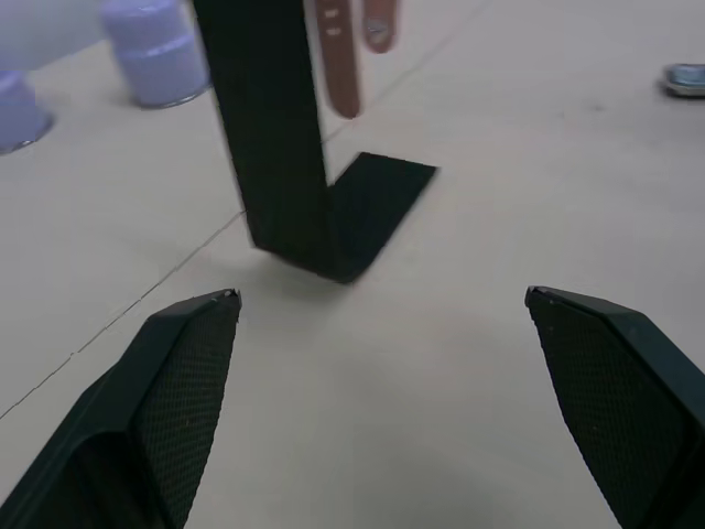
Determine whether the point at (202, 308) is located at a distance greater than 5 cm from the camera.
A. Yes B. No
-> A. Yes
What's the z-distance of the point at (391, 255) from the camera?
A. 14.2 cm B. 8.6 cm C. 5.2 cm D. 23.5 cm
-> D. 23.5 cm
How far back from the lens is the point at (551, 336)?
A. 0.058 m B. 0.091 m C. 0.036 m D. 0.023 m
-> B. 0.091 m
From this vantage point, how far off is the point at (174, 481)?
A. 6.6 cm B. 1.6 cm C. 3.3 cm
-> A. 6.6 cm
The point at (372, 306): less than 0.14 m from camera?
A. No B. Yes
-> A. No
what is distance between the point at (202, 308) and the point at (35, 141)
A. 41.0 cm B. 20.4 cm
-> A. 41.0 cm
